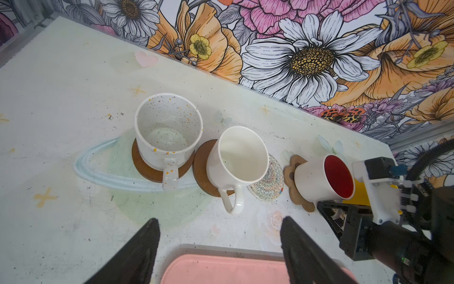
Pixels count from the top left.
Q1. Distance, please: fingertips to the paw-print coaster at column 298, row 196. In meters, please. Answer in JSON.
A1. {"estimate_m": 0.334}

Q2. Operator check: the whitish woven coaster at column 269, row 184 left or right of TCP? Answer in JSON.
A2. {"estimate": "right"}

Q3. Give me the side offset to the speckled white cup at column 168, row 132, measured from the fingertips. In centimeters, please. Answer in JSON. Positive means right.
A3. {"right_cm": -9.5}

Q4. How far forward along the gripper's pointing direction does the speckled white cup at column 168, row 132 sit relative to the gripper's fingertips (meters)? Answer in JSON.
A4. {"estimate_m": 0.208}

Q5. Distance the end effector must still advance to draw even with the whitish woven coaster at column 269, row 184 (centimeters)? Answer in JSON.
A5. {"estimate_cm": 20.6}

